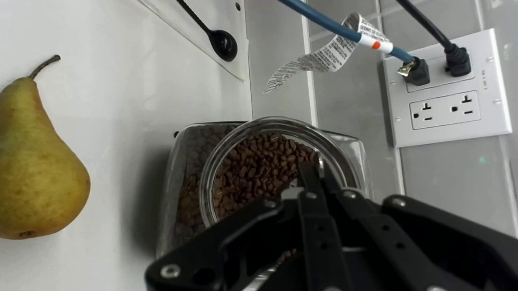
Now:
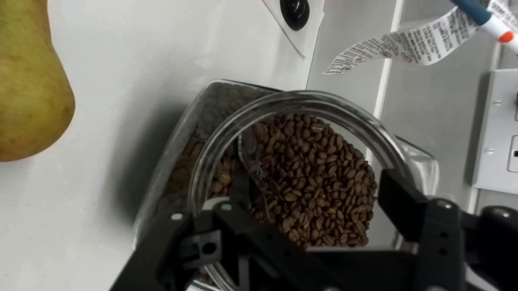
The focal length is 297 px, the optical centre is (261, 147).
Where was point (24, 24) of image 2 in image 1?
[40, 129]
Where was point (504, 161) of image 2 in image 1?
[409, 123]
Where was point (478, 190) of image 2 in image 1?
[399, 148]
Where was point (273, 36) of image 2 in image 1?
[213, 72]
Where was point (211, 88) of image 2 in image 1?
[187, 132]
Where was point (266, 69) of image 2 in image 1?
[216, 100]
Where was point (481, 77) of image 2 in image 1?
[377, 65]
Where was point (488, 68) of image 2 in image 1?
[380, 58]
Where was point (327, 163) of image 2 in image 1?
[288, 163]
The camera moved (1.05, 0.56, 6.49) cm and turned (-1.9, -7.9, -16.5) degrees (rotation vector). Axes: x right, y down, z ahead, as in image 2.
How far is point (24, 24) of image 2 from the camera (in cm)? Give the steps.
Same point in image 1: (40, 129)
Lens distortion: small
Without the rotation = (40, 129) rotated by (1.9, 7.9, 16.5) degrees = (111, 69)
Parallax in x = 111 - 24 = 87 px
Pixels from centre = 111 - 261 = -150 px
Depth = (focal length * move right - pixels from centre * move ahead) / parallax = (297 * 1.05 - (-150) * 6.49) / 87 = (311.85 - (-973.5)) / 87 = 1285.35 / 87 = 14.8 cm
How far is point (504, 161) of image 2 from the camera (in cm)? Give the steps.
Same point in image 1: (409, 123)
Lens distortion: small
Without the rotation = (409, 123) rotated by (1.9, 7.9, 16.5) degrees = (466, 164)
Parallax in x = 466 - 504 = -38 px
Pixels from centre = 466 - 261 = 205 px
Depth = (focal length * move right - pixels from centre * move ahead) / parallax = (297 * 1.05 - 205 * 6.49) / (-38) = (311.85 - 1330.45) / (-38) = -1018.6 / (-38) = 26.8 cm
